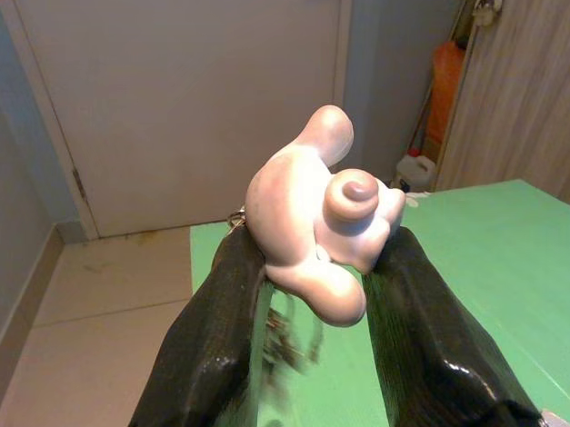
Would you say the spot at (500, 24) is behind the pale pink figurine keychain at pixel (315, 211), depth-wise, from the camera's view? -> Yes
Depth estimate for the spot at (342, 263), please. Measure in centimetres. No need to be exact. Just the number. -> 8
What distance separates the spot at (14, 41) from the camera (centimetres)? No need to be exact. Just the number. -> 92
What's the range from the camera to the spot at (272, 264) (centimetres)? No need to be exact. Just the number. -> 8
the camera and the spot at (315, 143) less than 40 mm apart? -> No
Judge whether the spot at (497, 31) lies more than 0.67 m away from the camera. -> Yes
